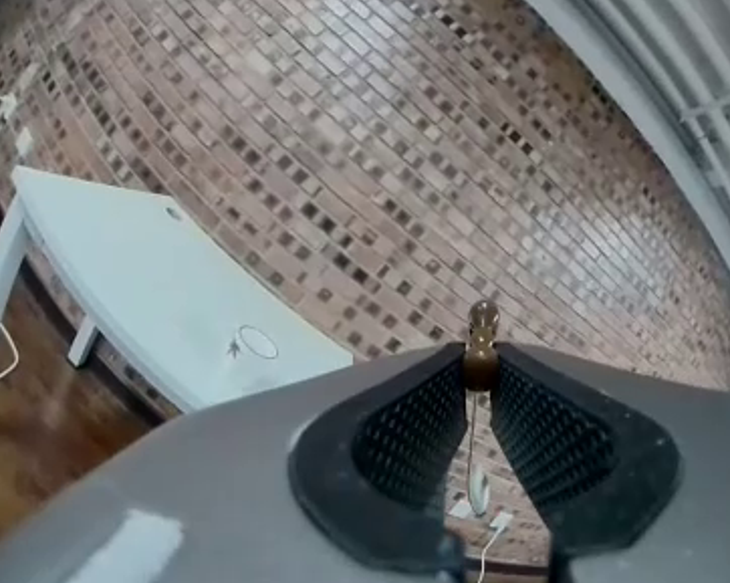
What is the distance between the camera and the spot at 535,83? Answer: The camera is separated from the spot at 535,83 by 920 mm.
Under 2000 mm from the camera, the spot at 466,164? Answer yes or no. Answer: yes
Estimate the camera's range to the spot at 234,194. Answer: The spot at 234,194 has a depth from the camera of 993 mm.
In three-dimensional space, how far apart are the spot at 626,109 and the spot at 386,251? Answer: The distance of the spot at 626,109 from the spot at 386,251 is about 1393 mm.
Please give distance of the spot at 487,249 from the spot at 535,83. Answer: The spot at 487,249 and the spot at 535,83 are 757 mm apart.
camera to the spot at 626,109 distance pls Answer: In camera coordinates, the spot at 626,109 has a depth of 936 mm.
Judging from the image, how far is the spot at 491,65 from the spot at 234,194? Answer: The spot at 491,65 and the spot at 234,194 sit about 1074 mm from each other.
